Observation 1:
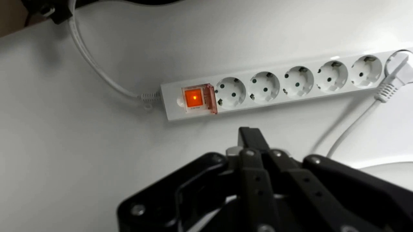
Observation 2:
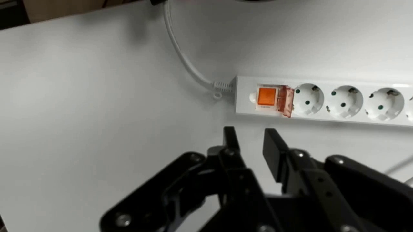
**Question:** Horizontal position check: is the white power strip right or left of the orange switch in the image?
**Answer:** Right.

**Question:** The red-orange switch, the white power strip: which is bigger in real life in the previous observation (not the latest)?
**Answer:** The white power strip.

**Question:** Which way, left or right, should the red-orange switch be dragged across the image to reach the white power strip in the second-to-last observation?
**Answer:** Right.

